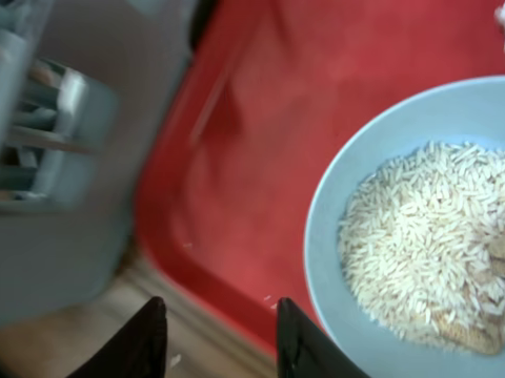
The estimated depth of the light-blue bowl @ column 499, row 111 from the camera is 12.5 cm.
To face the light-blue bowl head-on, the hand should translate 10.3 cm right and 4.5 cm up.
